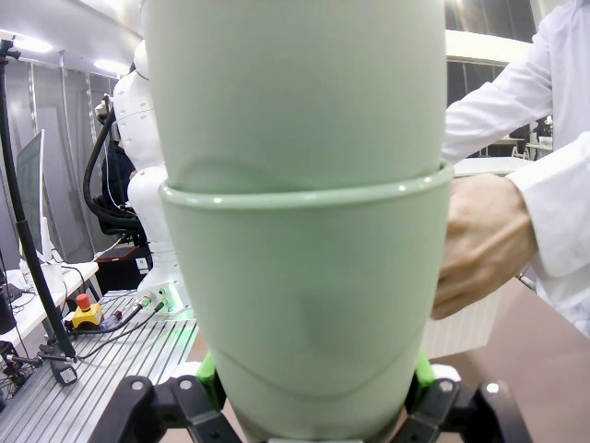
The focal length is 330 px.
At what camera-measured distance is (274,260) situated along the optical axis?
0.062 metres

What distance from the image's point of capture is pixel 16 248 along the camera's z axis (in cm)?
238.3

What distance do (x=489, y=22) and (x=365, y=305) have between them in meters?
7.061

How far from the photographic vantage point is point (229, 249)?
0.064m

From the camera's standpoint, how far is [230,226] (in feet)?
0.201

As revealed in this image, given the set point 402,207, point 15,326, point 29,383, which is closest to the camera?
point 402,207

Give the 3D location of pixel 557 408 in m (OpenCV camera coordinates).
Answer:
(0.297, 0.203, 0.253)

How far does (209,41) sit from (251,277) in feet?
0.147

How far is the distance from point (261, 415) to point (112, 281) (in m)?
2.450

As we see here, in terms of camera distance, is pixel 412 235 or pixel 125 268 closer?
pixel 412 235

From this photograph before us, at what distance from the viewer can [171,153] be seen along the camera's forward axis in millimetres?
65

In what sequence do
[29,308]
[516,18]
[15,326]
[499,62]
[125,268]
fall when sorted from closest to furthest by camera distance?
[15,326] < [29,308] < [125,268] < [516,18] < [499,62]

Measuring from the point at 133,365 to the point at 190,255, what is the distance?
2.445ft

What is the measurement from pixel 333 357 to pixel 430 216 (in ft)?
0.124

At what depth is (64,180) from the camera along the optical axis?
3363 mm

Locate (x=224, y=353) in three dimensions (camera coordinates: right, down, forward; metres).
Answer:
(-0.018, 0.032, 0.080)

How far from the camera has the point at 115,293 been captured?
1009 millimetres

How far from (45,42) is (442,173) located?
4148mm

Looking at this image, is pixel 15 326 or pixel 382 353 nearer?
pixel 382 353

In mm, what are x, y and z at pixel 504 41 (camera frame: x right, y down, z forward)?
(4265, -3834, 5078)

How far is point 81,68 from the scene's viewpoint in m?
3.502

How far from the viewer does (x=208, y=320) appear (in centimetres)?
7.7
